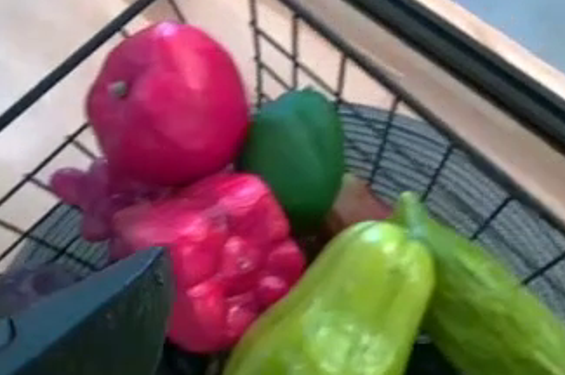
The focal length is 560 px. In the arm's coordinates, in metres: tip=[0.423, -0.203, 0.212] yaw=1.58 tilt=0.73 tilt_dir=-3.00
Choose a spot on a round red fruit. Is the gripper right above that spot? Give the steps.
Round red fruit: pixel (167, 101)
Where the gripper would land: (385, 317)
Gap right in the image ≈ -0.081 m
Gap up in the image ≈ 0.082 m
Image right, in the arm's axes = (cos(yaw), sin(yaw)) = (cos(1.58), sin(1.58)) = (-0.009, 1.000)
Image up, in the arm's axes = (-sin(yaw), cos(yaw)) = (-1.000, -0.009)
Move = gap right × image right + gap up × image up = -0.081 × (-0.009, 1.000) + 0.082 × (-1.000, -0.009) = (-0.081, -0.082) m
Target = tip + move = (0.423, -0.203) + (-0.081, -0.082) = (0.342, -0.285) m
Distance to move = √((-0.081)² + (-0.082)²) = 0.115 m
Lined up (within 0.02 m)? 0.115 ≥ 0.02, so no
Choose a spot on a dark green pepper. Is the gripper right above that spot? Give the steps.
Dark green pepper: pixel (298, 153)
Where the gripper would land: (385, 317)
Gap right in the image ≈ -0.035 m
Gap up in the image ≈ 0.071 m
Image right, in the arm's axes = (cos(yaw), sin(yaw)) = (cos(1.58), sin(1.58)) = (-0.009, 1.000)
Image up, in the arm's axes = (-sin(yaw), cos(yaw)) = (-1.000, -0.009)
Move = gap right × image right + gap up × image up = -0.035 × (-0.009, 1.000) + 0.071 × (-1.000, -0.009) = (-0.071, -0.036) m
Target = tip + move = (0.423, -0.203) + (-0.071, -0.036) = (0.352, -0.239) m
Distance to move = √((-0.071)² + (-0.036)²) = 0.080 m
Lined up (within 0.02 m)? 0.080 ≥ 0.02, so no
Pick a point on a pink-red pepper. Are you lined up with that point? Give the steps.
Pink-red pepper: pixel (216, 254)
Where the gripper would land: (385, 317)
Gap right in the image ≈ -0.062 m
Gap up in the image ≈ 0.025 m
Image right, in the arm's axes = (cos(yaw), sin(yaw)) = (cos(1.58), sin(1.58)) = (-0.009, 1.000)
Image up, in the arm's axes = (-sin(yaw), cos(yaw)) = (-1.000, -0.009)
Move = gap right × image right + gap up × image up = -0.062 × (-0.009, 1.000) + 0.025 × (-1.000, -0.009) = (-0.024, -0.062) m
Target = tip + move = (0.423, -0.203) + (-0.024, -0.062) = (0.399, -0.265) m
Distance to move = √((-0.024)² + (-0.062)²) = 0.066 m
Lined up (within 0.02 m)? 0.066 ≥ 0.02, so no
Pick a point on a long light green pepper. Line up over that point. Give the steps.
Long light green pepper: pixel (317, 353)
Where the gripper would land: (385, 317)
Gap right in the image ≈ -0.023 m
Gap up in the image ≈ -0.012 m
Image right, in the arm's axes = (cos(yaw), sin(yaw)) = (cos(1.58), sin(1.58)) = (-0.009, 1.000)
Image up, in the arm's axes = (-sin(yaw), cos(yaw)) = (-1.000, -0.009)
Move = gap right × image right + gap up × image up = -0.023 × (-0.009, 1.000) + (-0.012) × (-1.000, -0.009) = (0.012, -0.023) m
Target = tip + move = (0.423, -0.203) + (0.012, -0.023) = (0.435, -0.226) m
Distance to move = √(0.012² + (-0.023)²) = 0.026 m
Already lined up (within 0.02 m)? 0.026 ≥ 0.02, so no
